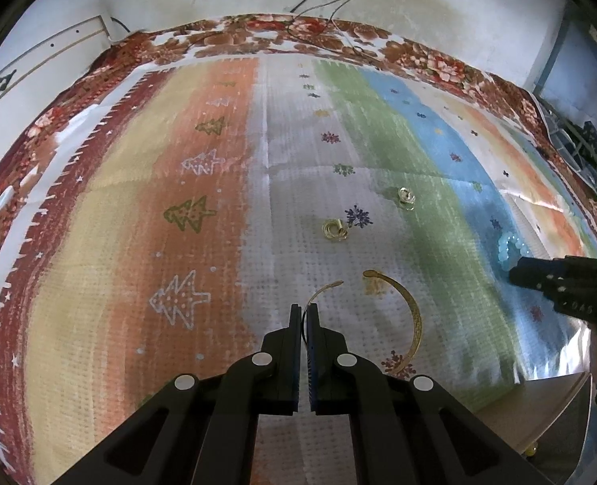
Is the spot at pixel (456, 363) more distant from the camera than 20 cm?
=> no
The spot at pixel (408, 147) closer than the table at (285, 209)?
=> no
closest to cam between the spot at pixel (221, 95) and the spot at pixel (130, 148)?
=> the spot at pixel (130, 148)
Of the spot at pixel (132, 396) and the spot at pixel (507, 295), which is a longer way from the camera?
=> the spot at pixel (507, 295)
